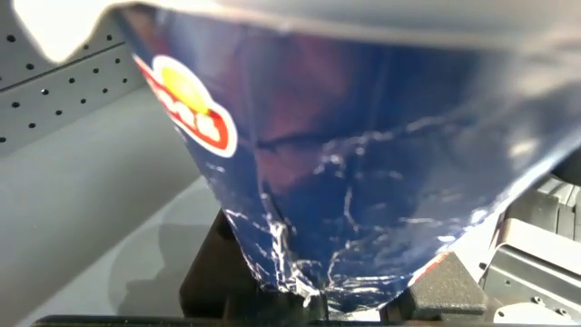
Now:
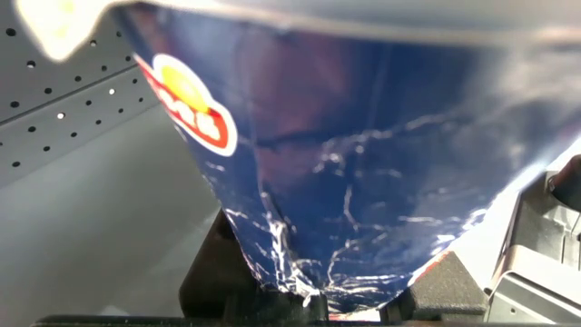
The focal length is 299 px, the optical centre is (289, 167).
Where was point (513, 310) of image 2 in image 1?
[508, 282]
